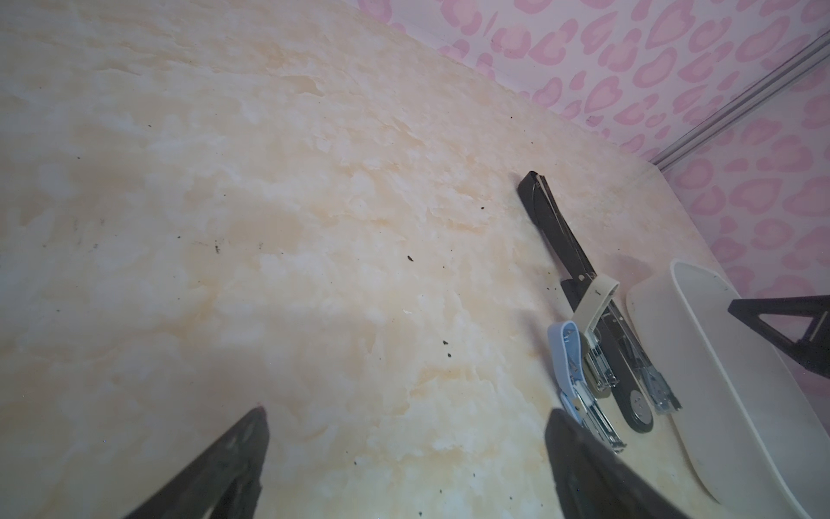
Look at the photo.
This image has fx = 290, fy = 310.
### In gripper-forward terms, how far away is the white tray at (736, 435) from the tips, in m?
0.095 m.

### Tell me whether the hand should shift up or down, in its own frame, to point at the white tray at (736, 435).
Down.

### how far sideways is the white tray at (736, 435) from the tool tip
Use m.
0.290 m to the right.

